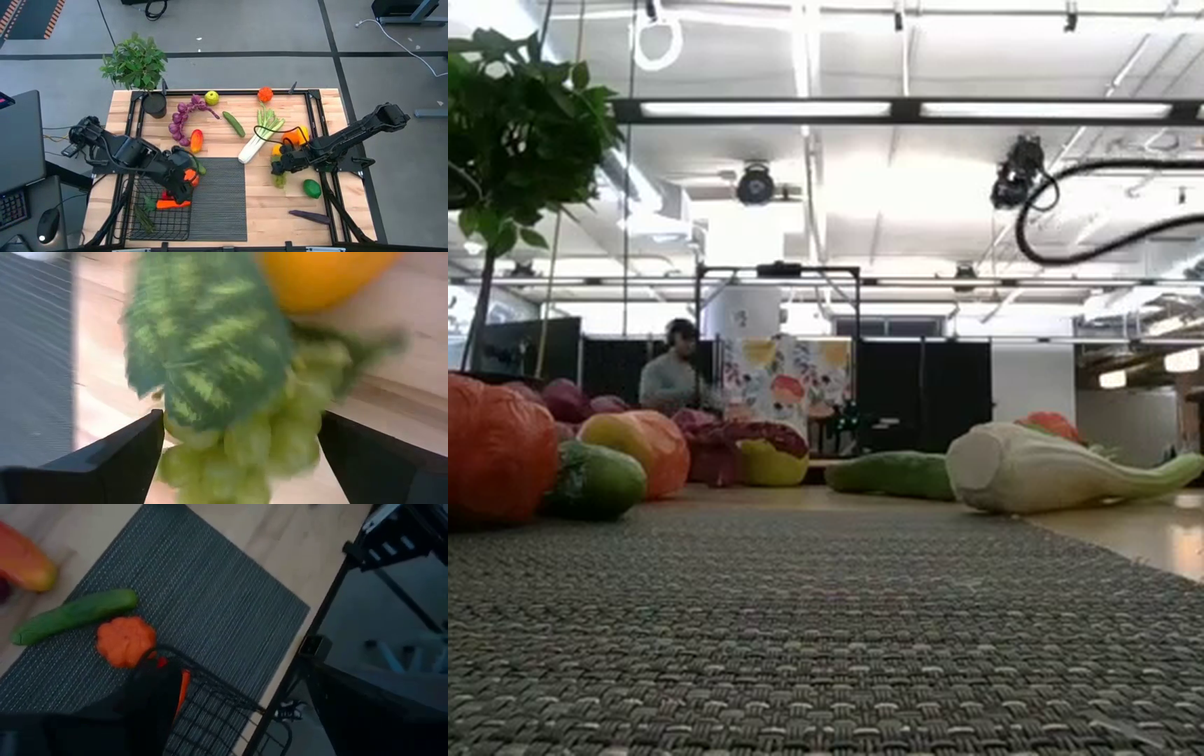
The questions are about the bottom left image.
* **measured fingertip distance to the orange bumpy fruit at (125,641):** 0.239 m
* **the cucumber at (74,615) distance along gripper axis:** 0.195 m
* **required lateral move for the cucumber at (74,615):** Left
